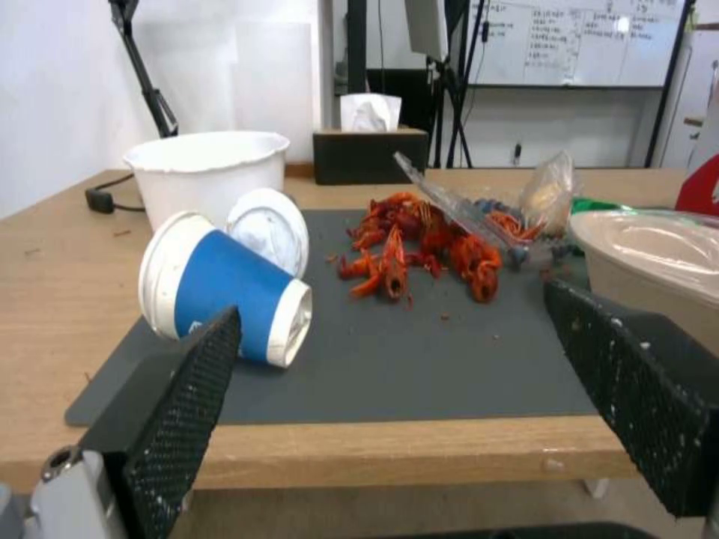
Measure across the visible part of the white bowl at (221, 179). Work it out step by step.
Real size ≈ 18.3 cm
Edge pixels: (138, 182), (283, 177)
Size in pixels = √((283 - 138)² + (182 - 177)²) = 145 px
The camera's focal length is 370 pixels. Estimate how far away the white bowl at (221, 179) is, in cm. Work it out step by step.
Depth = focal length · real size / size in pixels = 370 · 18.3 / 145 = 46.7 cm
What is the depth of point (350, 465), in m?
0.24
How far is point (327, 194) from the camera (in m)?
0.69
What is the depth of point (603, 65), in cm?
243.7
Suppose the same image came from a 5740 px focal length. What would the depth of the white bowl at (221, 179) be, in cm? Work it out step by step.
Depth = focal length · real size / size in pixels = 5740 · 18.3 / 145 = 724.4 cm
